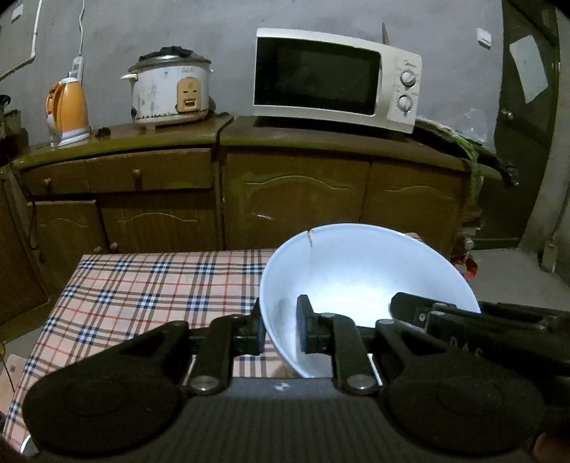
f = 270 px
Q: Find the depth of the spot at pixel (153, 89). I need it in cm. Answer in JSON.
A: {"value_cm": 62.9}
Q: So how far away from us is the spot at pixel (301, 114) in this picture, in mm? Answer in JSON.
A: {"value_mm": 653}
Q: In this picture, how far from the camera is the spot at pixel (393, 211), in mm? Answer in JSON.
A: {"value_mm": 731}
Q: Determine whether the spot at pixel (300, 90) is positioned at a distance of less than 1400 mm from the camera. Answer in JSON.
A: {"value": true}
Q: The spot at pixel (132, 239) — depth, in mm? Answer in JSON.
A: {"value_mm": 735}
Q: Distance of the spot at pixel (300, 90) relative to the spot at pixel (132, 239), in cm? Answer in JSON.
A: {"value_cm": 66.2}
